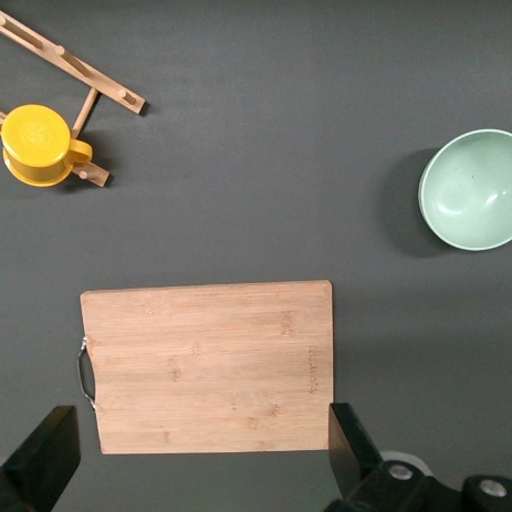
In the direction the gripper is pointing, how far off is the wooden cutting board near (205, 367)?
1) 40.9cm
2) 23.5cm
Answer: 1)
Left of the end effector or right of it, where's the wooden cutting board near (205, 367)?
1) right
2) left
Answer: 2)
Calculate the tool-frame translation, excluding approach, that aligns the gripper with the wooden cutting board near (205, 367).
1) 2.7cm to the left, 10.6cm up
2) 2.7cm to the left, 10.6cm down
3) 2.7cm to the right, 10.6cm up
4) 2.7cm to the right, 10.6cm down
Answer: 2)
